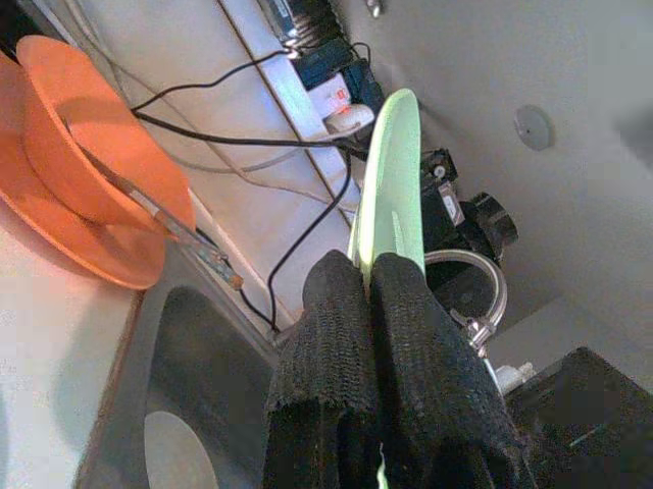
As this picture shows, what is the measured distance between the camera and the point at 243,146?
0.54 meters

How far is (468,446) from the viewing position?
5.4cm

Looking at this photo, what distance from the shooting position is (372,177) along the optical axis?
0.11 m

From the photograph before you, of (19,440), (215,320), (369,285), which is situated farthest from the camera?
(215,320)

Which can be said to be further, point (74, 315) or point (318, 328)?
point (74, 315)

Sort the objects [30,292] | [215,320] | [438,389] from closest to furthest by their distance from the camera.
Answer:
[438,389]
[30,292]
[215,320]

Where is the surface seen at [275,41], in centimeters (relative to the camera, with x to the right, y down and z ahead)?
(-6.5, -25.2, 49.7)

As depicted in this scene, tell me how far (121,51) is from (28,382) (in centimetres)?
41.1

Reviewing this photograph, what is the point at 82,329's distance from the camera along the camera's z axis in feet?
0.85

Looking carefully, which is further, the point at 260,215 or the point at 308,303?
the point at 260,215

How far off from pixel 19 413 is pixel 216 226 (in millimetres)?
422

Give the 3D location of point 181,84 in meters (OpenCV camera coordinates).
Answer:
(-0.181, -0.200, 0.498)

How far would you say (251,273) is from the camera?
631 millimetres

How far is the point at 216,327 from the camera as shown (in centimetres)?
54.4

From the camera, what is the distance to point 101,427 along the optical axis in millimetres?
230

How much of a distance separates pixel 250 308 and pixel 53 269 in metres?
0.38

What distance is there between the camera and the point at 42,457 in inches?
7.29

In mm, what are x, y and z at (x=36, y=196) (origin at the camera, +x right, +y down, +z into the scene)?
(-202, -36, 281)

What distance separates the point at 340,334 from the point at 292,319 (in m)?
0.63

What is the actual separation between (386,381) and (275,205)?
553 millimetres

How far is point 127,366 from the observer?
0.28 metres

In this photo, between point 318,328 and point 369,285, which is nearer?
point 318,328

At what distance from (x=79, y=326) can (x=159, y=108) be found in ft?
1.06
